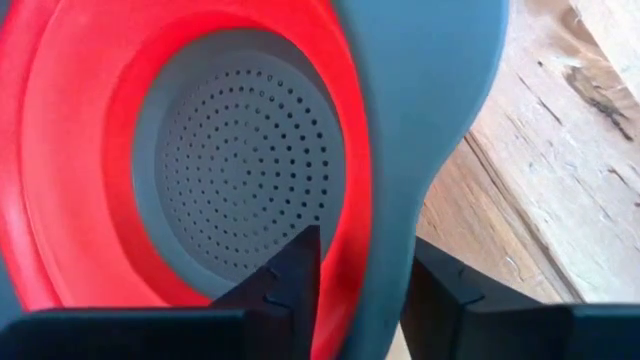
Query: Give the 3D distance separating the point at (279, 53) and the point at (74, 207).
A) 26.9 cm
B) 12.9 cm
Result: B
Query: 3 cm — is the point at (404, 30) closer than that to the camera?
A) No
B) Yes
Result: A
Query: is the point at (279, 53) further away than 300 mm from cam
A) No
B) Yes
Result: A
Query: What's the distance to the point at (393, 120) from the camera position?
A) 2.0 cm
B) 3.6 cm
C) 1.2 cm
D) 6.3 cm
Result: D
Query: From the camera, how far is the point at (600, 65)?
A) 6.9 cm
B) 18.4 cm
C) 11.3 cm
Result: C
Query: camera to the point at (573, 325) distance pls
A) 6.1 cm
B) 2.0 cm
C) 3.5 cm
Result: C
